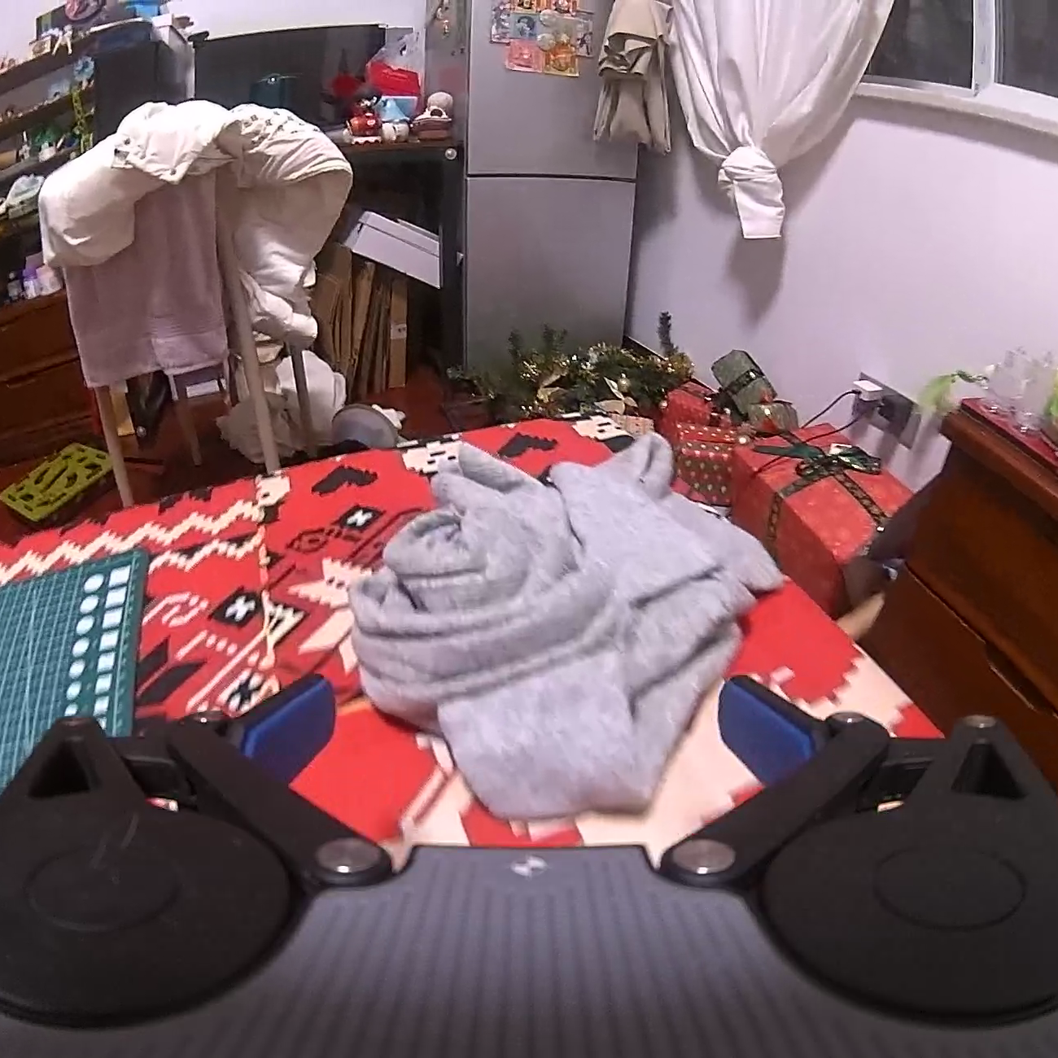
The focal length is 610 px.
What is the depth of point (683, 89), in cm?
118.4
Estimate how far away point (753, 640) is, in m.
0.273
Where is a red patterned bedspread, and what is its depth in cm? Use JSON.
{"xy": [289, 521], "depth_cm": 34.8}
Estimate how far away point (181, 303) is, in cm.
79.5
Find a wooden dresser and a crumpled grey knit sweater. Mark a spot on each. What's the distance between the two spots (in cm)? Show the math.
Wooden dresser: at (1038, 619), depth ≈ 49.8 cm
Crumpled grey knit sweater: at (541, 619), depth ≈ 21.6 cm
Gap across the image ≈ 58.2 cm
Depth gap = 49.8 − 21.6 = 28.2 cm
Total distance = √(gap across the image² + depth gap²) = √(58.2² + 28.2²) = 64.7 cm
